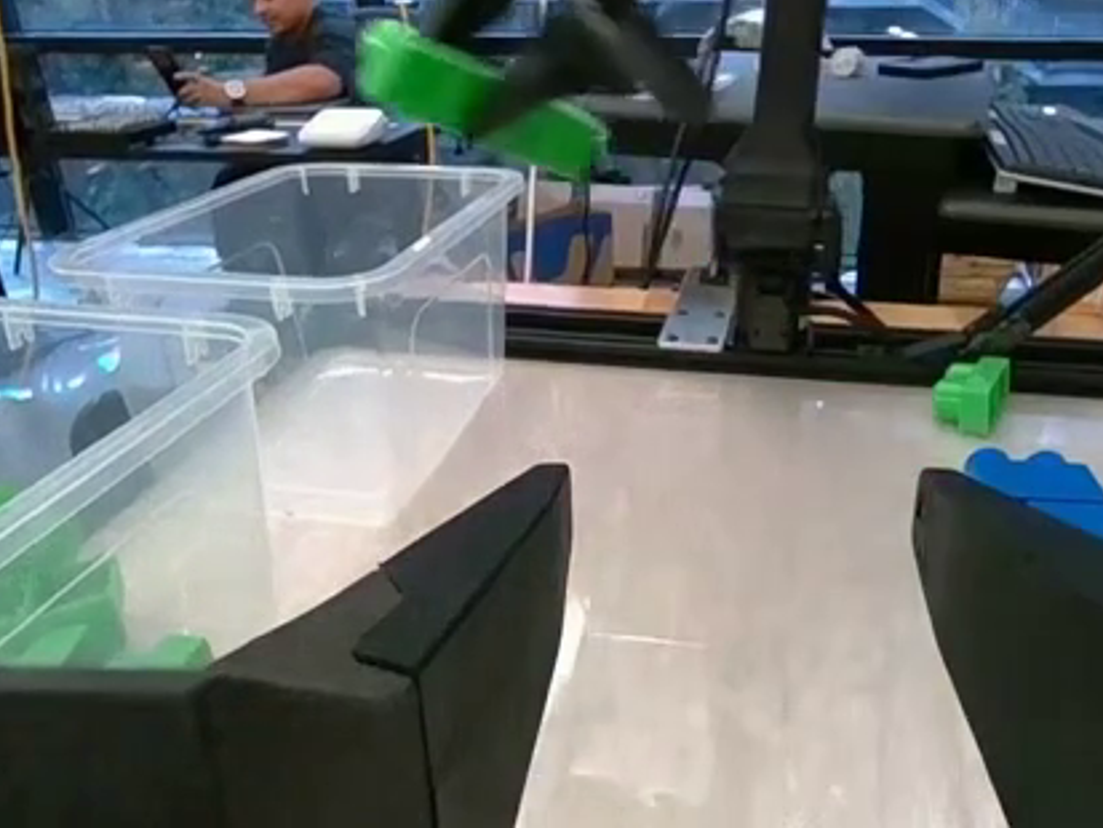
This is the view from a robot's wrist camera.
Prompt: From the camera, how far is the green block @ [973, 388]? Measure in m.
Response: 0.566 m.

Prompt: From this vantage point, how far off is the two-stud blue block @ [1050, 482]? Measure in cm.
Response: 45.8 cm.

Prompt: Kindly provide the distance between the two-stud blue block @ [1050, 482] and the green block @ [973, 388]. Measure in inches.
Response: 4.6 in.

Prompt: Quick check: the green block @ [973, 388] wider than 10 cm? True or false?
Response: False.

